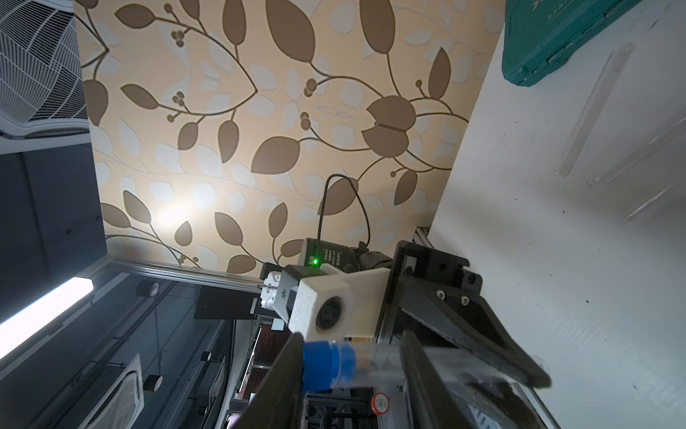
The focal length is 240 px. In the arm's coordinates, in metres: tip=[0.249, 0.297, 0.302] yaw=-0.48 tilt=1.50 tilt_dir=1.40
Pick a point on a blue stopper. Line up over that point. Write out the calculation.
Blue stopper: at (326, 365)
Going straight down, the gripper lands at: (350, 347)
Offset right in the picture ≈ 0.003 m
Offset up in the picture ≈ -0.008 m
Picture right, in the arm's axes = (cos(yaw), sin(yaw)) = (cos(-0.48), sin(-0.48)) = (0.887, -0.462)
Picture up, in the arm's axes = (-sin(yaw), cos(yaw)) = (0.462, 0.887)
Move = offset right · picture right + offset up · picture up = 0.003 · (0.887, -0.462) + (-0.008) · (0.462, 0.887) = (-0.001, -0.008) m
Target = tip + move = (0.249, 0.297) + (-0.001, -0.008) = (0.248, 0.289) m
Length of the move = √((-0.001)² + (-0.008)²) = 0.008 m
Already lined up (within 0.02 m)? 0.008 < 0.02, so yes
